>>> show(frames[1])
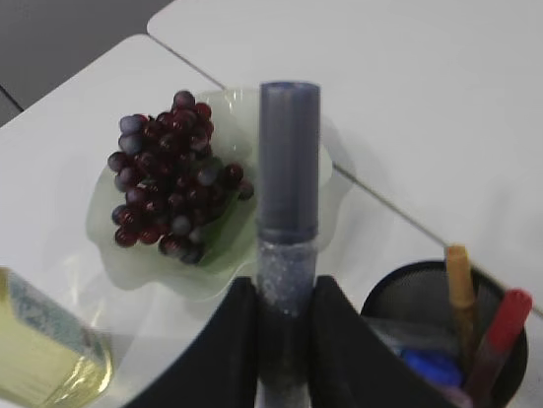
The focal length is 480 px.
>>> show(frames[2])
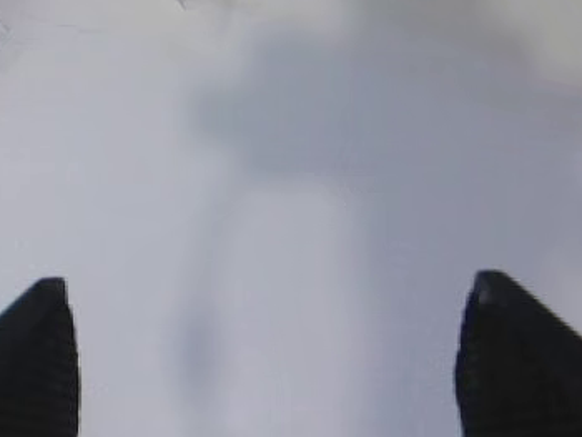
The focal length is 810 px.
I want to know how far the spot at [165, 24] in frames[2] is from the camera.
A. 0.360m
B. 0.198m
A.
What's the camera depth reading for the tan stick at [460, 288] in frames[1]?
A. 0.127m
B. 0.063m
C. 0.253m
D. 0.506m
C.
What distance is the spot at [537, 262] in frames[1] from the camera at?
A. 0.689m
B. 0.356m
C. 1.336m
B.
